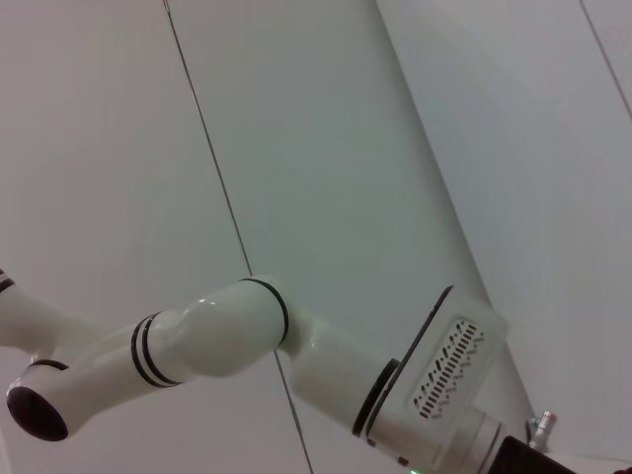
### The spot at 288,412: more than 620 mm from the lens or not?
Yes

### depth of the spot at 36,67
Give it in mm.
1010 mm

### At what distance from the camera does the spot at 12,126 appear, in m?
0.979 m

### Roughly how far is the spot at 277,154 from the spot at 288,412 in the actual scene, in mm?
450 mm

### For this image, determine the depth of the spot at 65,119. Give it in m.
1.004 m

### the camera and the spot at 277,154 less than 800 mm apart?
No

